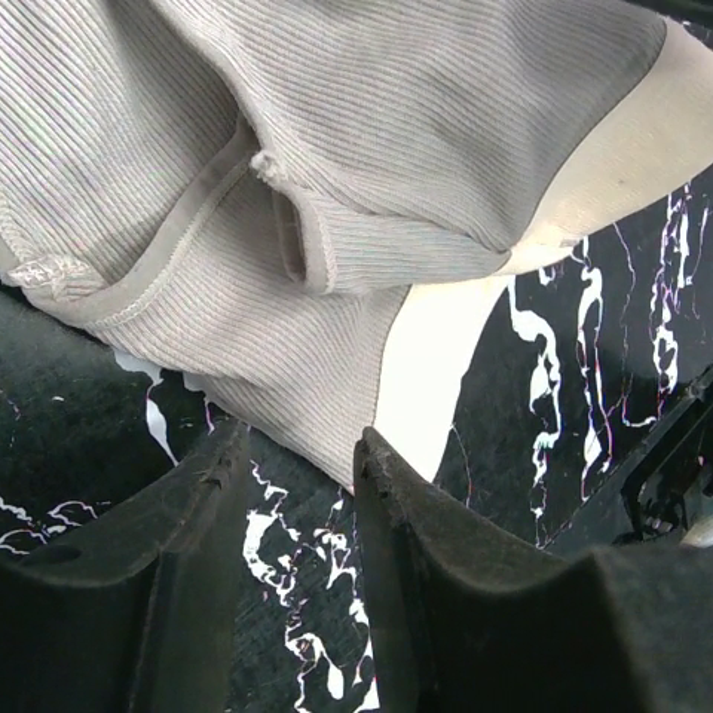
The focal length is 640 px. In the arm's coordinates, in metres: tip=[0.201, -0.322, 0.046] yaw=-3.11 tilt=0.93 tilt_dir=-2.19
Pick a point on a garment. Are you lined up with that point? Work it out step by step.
Garment: at (266, 177)
Going straight down, the gripper lands at: (243, 417)
Offset right in the image ≈ -0.006 m (measured in the arm's xy plane; from this camera angle, the point appears right of the landing spot)
Offset up in the image ≈ 0.058 m
Image right, in the arm's axes = (cos(yaw), sin(yaw)) = (cos(-3.11), sin(-3.11)) = (-1.000, -0.032)
Image up, in the arm's axes = (-sin(yaw), cos(yaw)) = (0.032, -1.000)
Move = offset right × image right + offset up × image up = -0.006 × (-1.000, -0.032) + 0.058 × (0.032, -1.000) = (0.008, -0.058) m
Goal = tip + move = (0.201, -0.322) + (0.008, -0.058) = (0.209, -0.380) m
Distance to move = √(0.008² + (-0.058)²) = 0.059 m
Lined up (within 0.02 m)? 0.059 ≥ 0.02, so no
